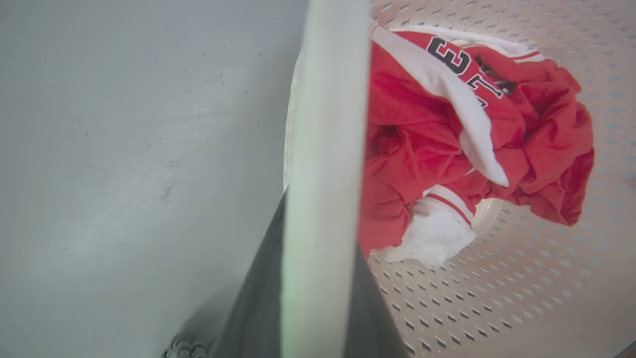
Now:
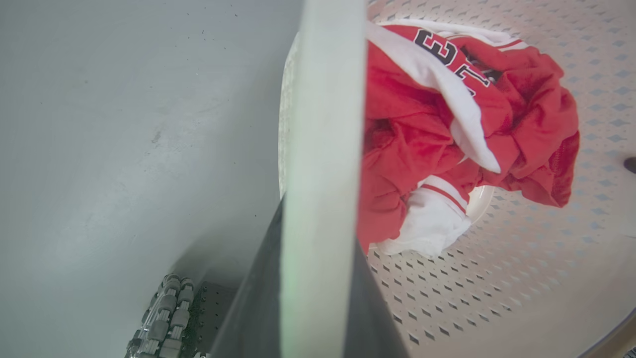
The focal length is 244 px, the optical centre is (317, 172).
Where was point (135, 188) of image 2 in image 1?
[142, 247]
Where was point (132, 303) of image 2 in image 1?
out of view
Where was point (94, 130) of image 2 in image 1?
[96, 185]
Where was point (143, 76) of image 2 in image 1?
[152, 124]
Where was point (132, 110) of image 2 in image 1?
[139, 162]
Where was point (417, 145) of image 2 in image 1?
moved
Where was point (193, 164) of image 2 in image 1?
[206, 221]
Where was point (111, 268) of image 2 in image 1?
[117, 329]
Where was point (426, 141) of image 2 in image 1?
moved
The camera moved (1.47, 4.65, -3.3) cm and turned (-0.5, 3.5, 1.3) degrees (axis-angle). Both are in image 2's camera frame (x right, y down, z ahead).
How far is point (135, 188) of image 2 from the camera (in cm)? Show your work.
Match in image 1: (142, 247)
Lens distortion: small
Without the rotation = (142, 247) rotated by (0.5, -3.5, -1.3) degrees = (121, 252)
Parallax in y = 252 − 188 = 64 px
Pixels from centre = 252 − 172 = 80 px
Depth = (focal length × move down − pixels from centre × move ahead) / parallax = (244 × 4.65 − 80 × (-3.3)) / 64 = (1134.6 − (-264)) / 64 = 1398.6 / 64 = 21.9 cm
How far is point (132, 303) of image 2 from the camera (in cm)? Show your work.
Match in image 1: out of view, so can't triangulate
Depth by eye ≈ 23.8 cm
